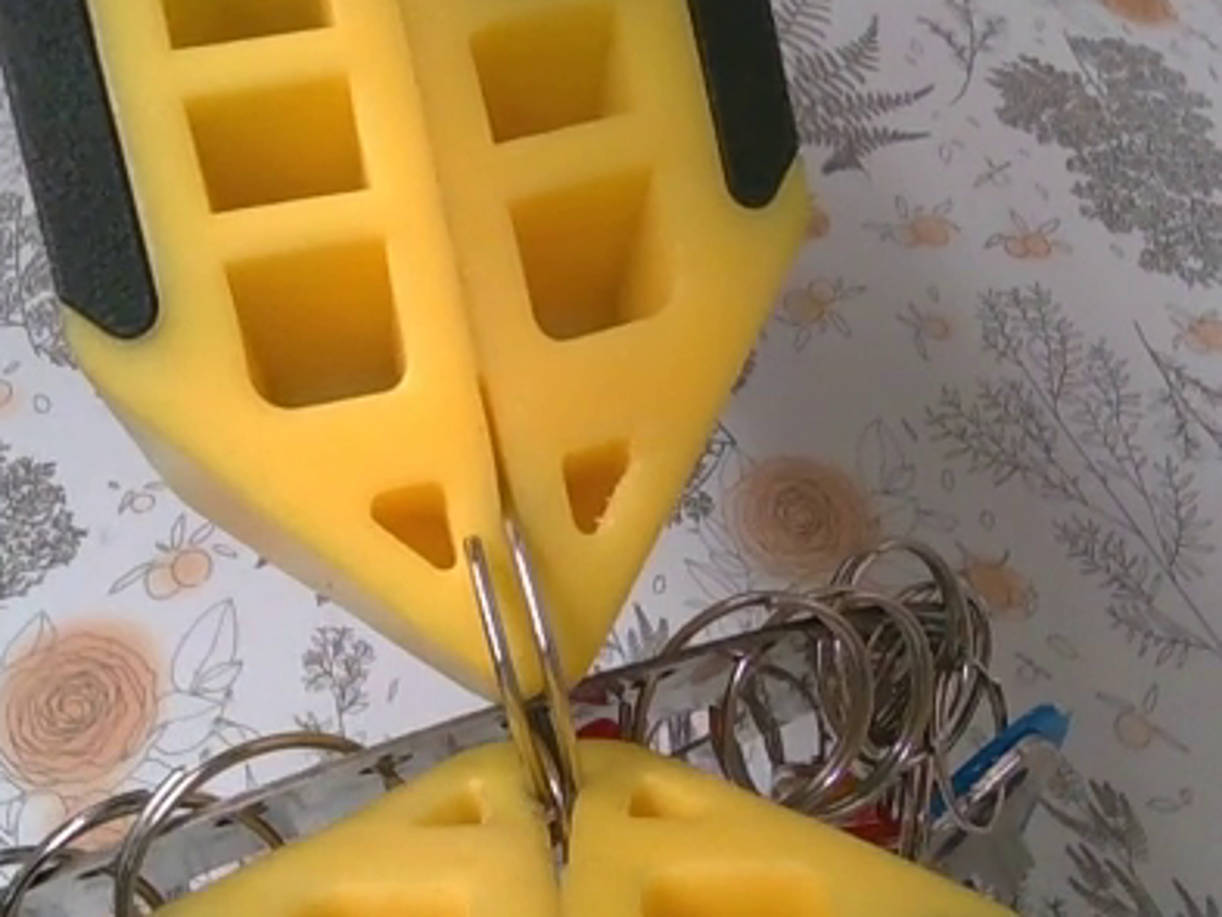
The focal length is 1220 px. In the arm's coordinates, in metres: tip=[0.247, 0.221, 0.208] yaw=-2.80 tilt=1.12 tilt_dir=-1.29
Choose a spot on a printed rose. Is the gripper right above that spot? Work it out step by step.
Printed rose: pixel (73, 719)
Going straight down, the gripper lands at: (556, 806)
Gap right in the image ≈ -0.091 m
Gap up in the image ≈ 0.082 m
Image right, in the arm's axes = (cos(yaw), sin(yaw)) = (cos(-2.80), sin(-2.80)) = (-0.942, -0.335)
Image up, in the arm's axes = (-sin(yaw), cos(yaw)) = (0.335, -0.942)
Move = gap right * image right + gap up * image up = -0.091 * (-0.942, -0.335) + 0.082 * (0.335, -0.942) = (0.113, -0.047) m
Target = tip + move = (0.247, 0.221) + (0.113, -0.047) = (0.360, 0.174) m
Distance to move = sqrt(0.113^2 + (-0.047)^2) = 0.122 m
Lined up (within 0.02 m)? 0.122 >= 0.02, so no
